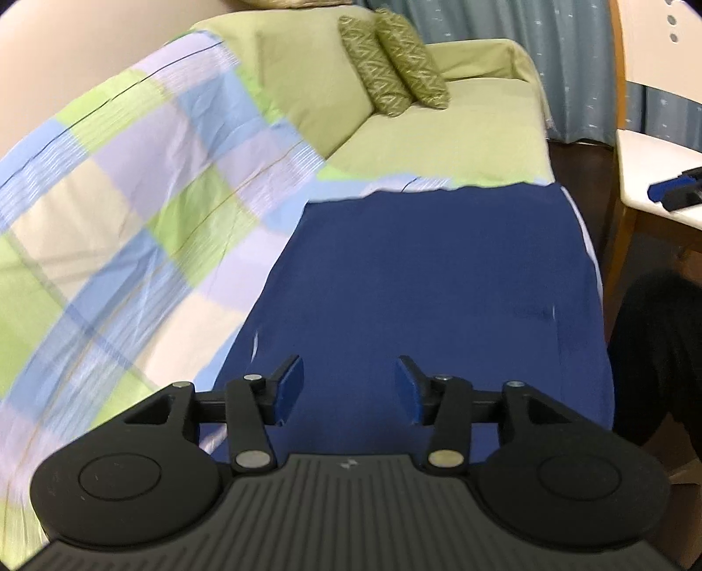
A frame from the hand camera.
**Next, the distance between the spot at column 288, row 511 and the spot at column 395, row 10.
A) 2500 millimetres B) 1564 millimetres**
B) 1564 millimetres

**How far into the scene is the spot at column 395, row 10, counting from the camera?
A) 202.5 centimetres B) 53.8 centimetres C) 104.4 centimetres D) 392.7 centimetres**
C) 104.4 centimetres

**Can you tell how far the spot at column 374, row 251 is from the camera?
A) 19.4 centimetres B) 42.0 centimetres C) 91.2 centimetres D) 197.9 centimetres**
B) 42.0 centimetres

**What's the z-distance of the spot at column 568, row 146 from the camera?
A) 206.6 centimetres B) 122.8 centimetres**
B) 122.8 centimetres

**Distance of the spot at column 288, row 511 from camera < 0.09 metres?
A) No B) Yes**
B) Yes

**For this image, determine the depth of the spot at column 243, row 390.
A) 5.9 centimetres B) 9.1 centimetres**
B) 9.1 centimetres

